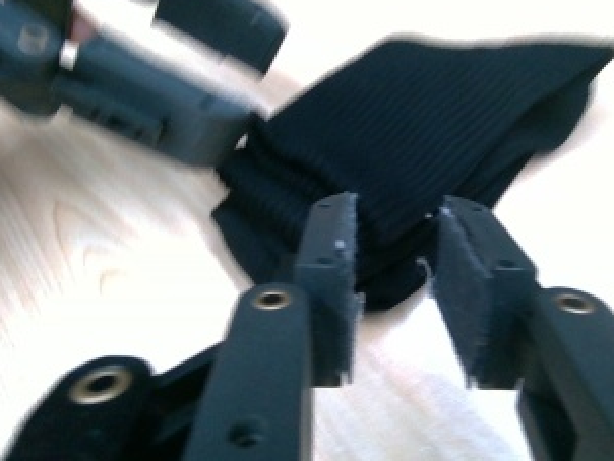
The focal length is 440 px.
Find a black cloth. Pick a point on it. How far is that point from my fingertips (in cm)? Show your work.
Where the fingertips would meet: at (396, 242), depth ~ 11.2 cm
Black cloth: at (419, 126), depth ~ 16.8 cm
Forward = object depth - fingertip depth = 16.8 - 11.2 = 5.6 cm
Right of the fingertips ~ 1.3 cm
Down from the fingertips ~ -4.1 cm
Straight-line distance = sqrt(forward**2 + right**2 + down**2) = sqrt(5.6**2 + 1.3**2 + (-4.1)**2) = 7.1 cm
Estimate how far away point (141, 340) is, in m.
0.149
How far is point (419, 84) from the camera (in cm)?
17.7
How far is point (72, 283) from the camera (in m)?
0.163
